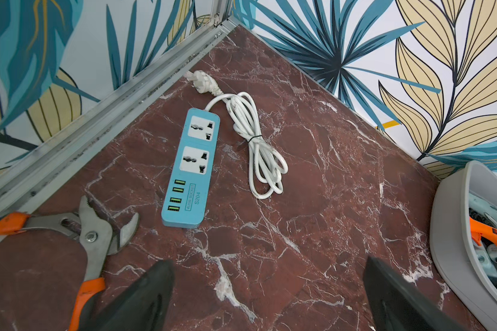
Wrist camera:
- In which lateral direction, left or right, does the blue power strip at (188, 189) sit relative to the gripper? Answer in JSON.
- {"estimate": "left"}
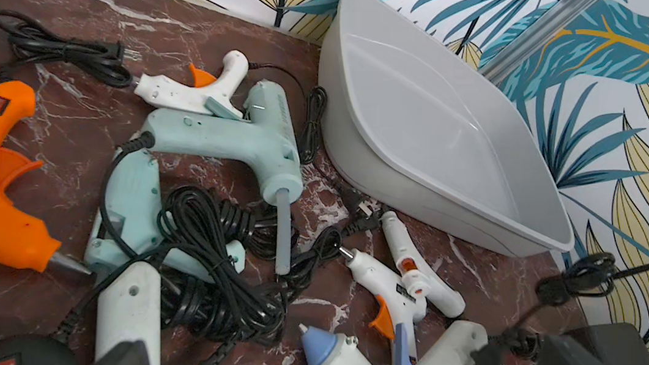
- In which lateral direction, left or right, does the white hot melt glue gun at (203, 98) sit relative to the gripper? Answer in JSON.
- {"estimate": "left"}
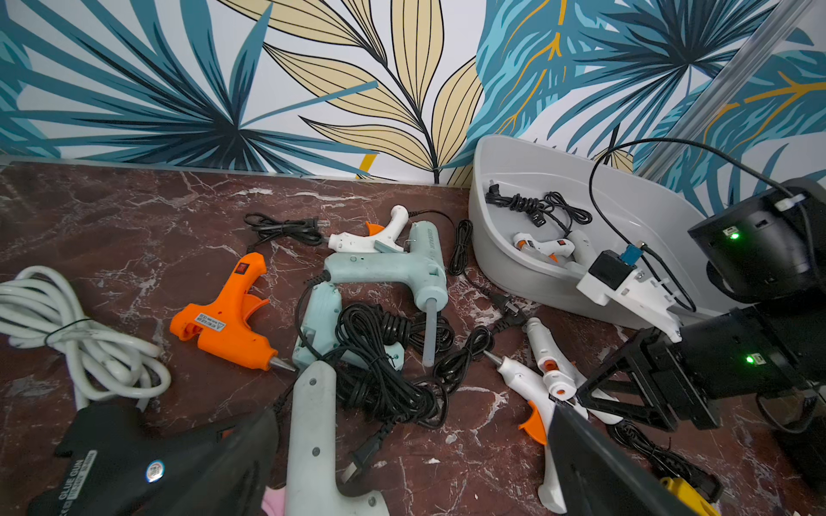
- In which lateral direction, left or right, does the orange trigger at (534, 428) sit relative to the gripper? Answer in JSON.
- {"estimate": "right"}
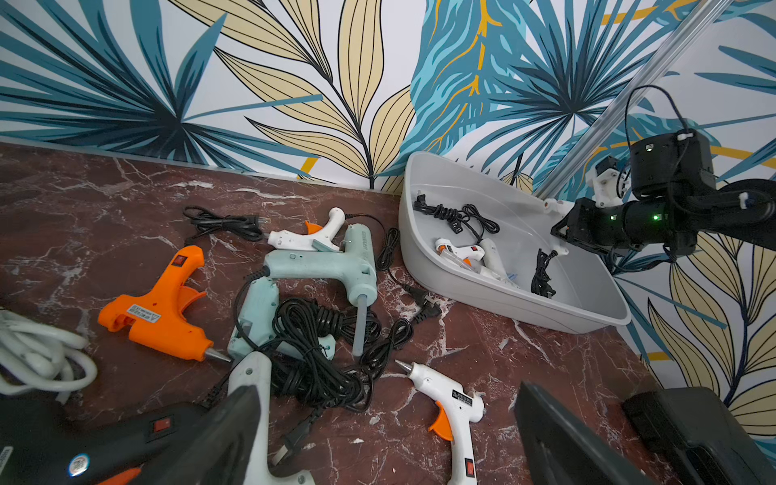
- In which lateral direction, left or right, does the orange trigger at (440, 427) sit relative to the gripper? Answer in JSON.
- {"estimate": "right"}
